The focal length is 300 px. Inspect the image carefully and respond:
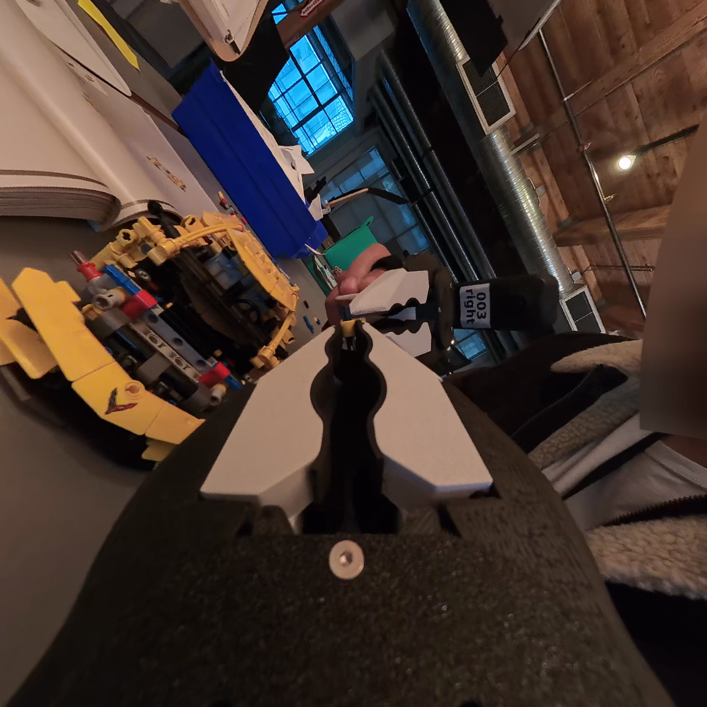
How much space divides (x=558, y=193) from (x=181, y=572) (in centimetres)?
506.7

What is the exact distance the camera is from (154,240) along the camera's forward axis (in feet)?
0.531

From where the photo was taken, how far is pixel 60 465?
0.104m

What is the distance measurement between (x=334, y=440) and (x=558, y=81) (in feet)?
11.048

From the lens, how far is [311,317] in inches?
21.59

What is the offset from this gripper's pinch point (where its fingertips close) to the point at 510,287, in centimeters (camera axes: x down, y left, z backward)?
(-3.9, -12.8, -8.9)

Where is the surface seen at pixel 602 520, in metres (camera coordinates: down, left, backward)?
(0.135, -0.202, -0.240)

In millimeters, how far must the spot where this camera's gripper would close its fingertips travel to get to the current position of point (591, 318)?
4527

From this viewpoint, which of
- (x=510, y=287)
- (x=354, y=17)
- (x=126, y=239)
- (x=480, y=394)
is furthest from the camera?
(x=354, y=17)

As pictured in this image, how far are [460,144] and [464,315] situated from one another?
580.0 cm

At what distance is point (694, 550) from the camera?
0.609 ft

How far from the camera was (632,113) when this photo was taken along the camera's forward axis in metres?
2.552

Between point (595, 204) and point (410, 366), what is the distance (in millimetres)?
4665

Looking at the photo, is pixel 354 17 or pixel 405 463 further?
pixel 354 17

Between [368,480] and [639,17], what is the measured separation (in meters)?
3.802

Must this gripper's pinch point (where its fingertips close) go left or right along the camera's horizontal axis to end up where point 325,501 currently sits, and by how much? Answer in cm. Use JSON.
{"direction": "left", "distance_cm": 2.1}

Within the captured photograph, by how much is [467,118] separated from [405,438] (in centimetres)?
417.4

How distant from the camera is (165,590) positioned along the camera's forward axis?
0.046 meters

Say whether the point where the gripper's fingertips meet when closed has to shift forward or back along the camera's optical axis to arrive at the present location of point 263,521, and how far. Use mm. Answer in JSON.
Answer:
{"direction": "back", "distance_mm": 94}

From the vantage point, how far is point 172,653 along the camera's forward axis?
0.040 m

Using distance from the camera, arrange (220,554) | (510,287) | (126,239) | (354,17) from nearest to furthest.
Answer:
(220,554)
(126,239)
(510,287)
(354,17)

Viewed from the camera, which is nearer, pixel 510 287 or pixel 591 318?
pixel 510 287

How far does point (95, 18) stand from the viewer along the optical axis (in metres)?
0.401

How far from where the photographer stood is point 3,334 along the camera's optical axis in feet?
0.325

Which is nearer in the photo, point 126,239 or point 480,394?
point 126,239

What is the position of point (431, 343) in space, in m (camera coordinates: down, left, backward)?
(-0.008, -0.064, -0.244)

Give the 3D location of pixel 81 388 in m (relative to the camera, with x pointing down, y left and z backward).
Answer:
(0.012, 0.091, -0.099)
